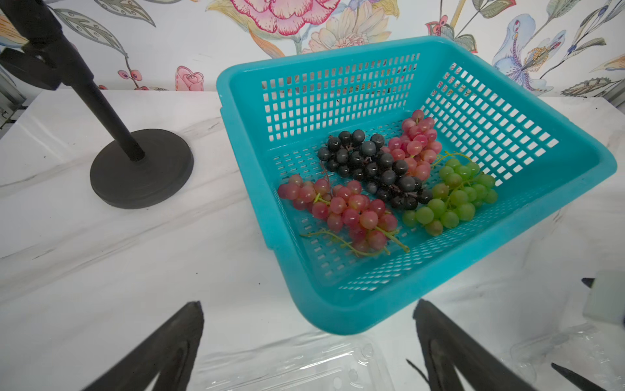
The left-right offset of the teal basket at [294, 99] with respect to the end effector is 2.0 cm to the left.
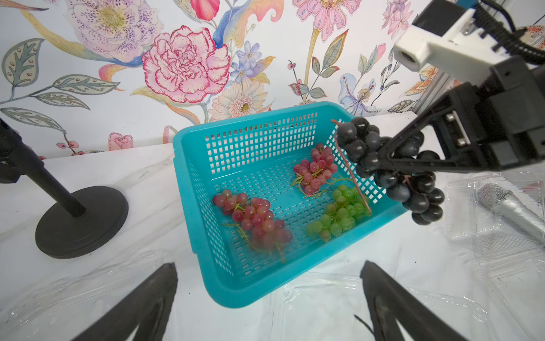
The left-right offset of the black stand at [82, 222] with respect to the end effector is 27.9 cm to the left.
